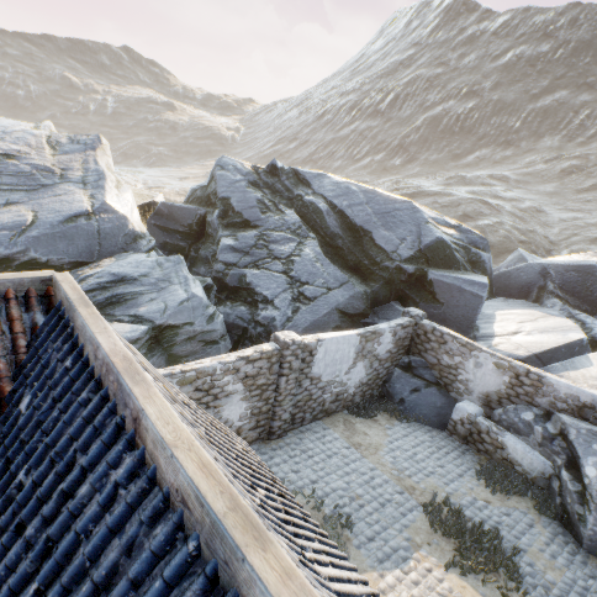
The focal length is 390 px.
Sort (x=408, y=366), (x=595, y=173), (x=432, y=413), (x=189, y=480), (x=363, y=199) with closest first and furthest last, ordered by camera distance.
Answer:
(x=189, y=480)
(x=432, y=413)
(x=408, y=366)
(x=363, y=199)
(x=595, y=173)

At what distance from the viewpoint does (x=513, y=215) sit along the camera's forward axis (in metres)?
41.7

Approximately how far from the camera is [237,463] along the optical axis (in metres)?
4.63

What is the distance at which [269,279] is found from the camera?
1551cm

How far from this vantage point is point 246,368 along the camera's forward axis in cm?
985

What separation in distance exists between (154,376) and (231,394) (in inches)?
223

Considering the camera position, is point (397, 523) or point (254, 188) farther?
point (254, 188)

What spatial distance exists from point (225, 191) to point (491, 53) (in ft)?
292

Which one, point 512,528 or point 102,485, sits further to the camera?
point 512,528

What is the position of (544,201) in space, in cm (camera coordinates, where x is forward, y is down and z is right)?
(4919, -1155, 2986)

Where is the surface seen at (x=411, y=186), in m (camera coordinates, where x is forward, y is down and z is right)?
(50.36, -13.65, 14.01)

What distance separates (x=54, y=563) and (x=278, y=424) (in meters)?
9.28

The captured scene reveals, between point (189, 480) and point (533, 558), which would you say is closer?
point (189, 480)

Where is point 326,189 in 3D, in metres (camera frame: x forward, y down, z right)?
(19.25, -5.11, 1.32)

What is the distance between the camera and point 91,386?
119 inches

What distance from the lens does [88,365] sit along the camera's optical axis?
10.8ft

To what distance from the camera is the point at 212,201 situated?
66.6 feet

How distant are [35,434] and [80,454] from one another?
791mm

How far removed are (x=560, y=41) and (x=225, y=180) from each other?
8860 centimetres

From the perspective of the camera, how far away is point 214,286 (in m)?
16.5

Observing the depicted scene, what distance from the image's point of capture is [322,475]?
10313 millimetres

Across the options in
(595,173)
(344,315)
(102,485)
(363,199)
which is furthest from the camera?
(595,173)

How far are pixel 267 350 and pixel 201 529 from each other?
8349 mm
